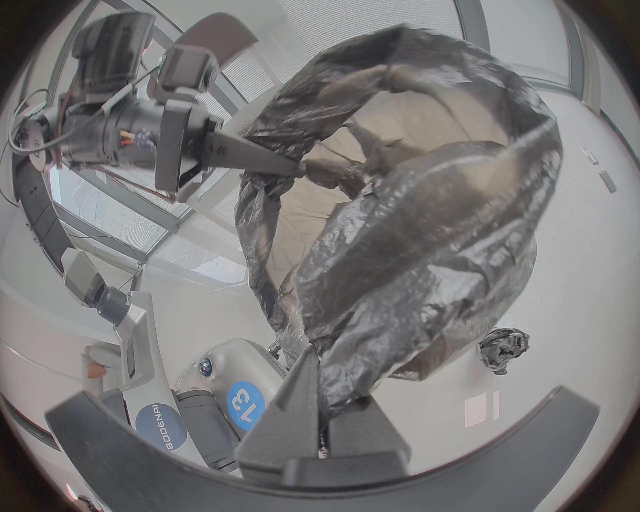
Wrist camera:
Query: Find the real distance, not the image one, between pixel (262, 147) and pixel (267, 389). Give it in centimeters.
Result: About 37 centimeters
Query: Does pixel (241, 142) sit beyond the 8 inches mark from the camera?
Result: Nope
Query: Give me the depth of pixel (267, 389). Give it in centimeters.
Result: About 27 centimeters
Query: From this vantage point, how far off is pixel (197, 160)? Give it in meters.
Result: About 0.10 meters
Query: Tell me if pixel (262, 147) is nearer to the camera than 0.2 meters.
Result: Yep
